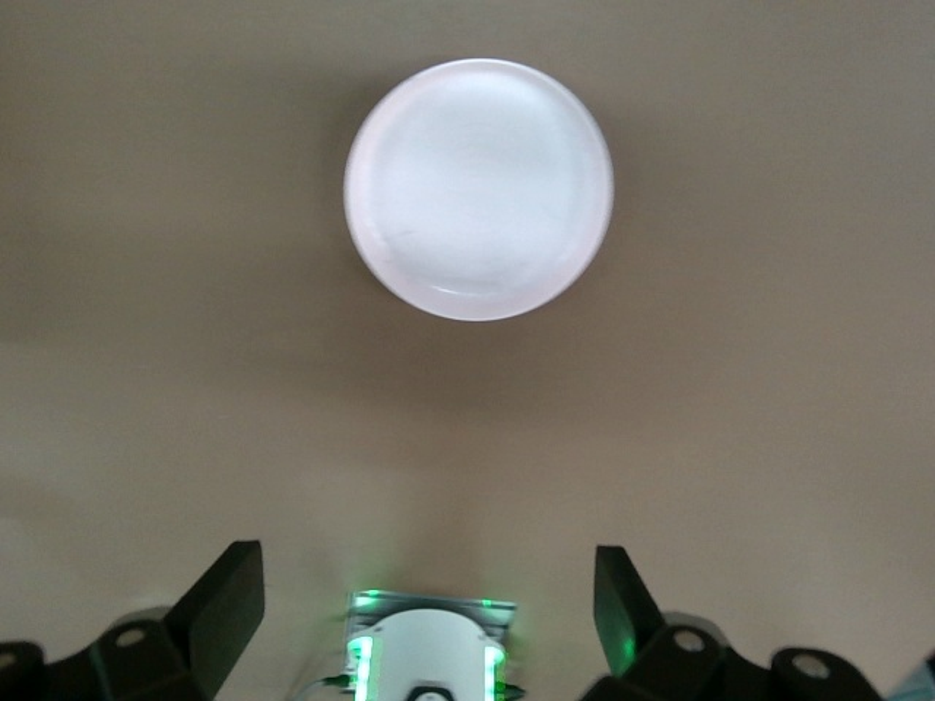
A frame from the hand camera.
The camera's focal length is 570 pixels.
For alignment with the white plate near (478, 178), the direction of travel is right.
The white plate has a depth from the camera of forty centimetres.
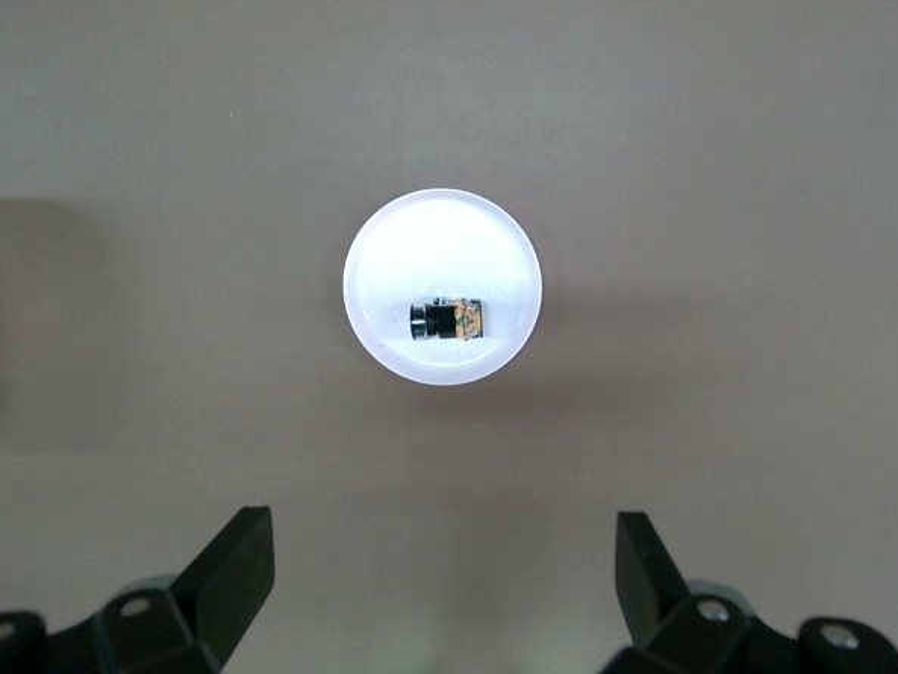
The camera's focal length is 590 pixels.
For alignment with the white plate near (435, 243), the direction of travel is left.
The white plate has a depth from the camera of fifty-five centimetres.
